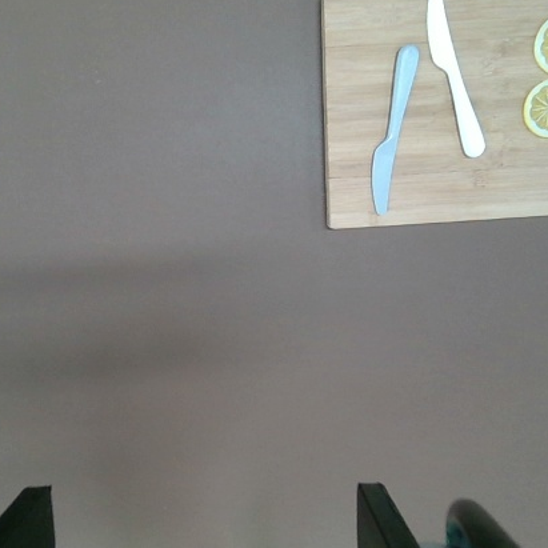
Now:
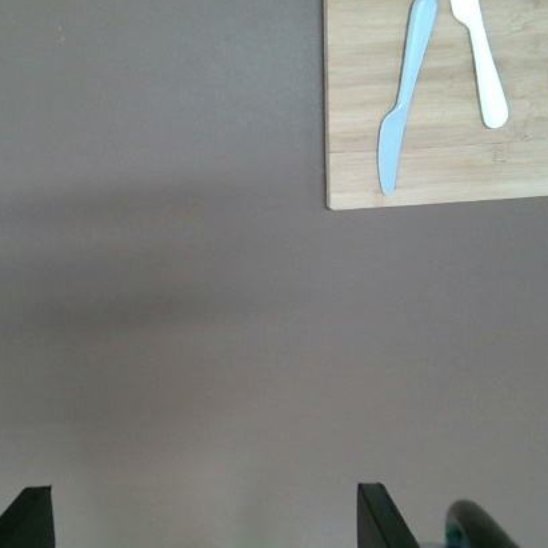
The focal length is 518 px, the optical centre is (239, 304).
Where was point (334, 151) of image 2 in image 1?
[332, 177]
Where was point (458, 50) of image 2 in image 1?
[438, 90]
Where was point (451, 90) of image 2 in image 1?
[434, 124]
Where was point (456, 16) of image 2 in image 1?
[436, 63]
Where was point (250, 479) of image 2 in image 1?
[257, 486]
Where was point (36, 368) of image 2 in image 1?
[60, 375]
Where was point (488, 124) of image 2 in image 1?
[468, 154]
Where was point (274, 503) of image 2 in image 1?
[280, 511]
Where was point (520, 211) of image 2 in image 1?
[501, 231]
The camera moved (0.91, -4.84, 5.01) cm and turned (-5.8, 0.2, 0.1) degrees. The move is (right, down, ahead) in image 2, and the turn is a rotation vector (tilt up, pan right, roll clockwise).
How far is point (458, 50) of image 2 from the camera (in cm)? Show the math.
In image 1: (438, 90)
Lens distortion: small
With the camera's turn undone = (438, 90) rotated by (5.8, -0.2, -0.1) degrees = (445, 26)
Shift in y = 26 - 50 = -24 px
Pixels from centre = 26 - 304 = -278 px
Depth = (focal length · move down - pixels from centre · move ahead) / shift = (518 · (-4.84) - (-278) · 5.01) / (-24) = (-2507.12 - (-1392.78)) / (-24) = -1114.34 / (-24) = 46.4 cm
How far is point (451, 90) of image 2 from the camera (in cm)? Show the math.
In image 1: (434, 124)
Lens distortion: small
With the camera's turn undone = (434, 124) rotated by (5.8, -0.2, -0.1) degrees = (440, 63)
Shift in y = 63 - 90 = -27 px
Pixels from centre = 63 - 304 = -241 px
Depth = (focal length · move down - pixels from centre · move ahead) / shift = (518 · (-4.84) - (-241) · 5.01) / (-27) = (-2507.12 - (-1207.41)) / (-27) = -1299.71 / (-27) = 48.1 cm
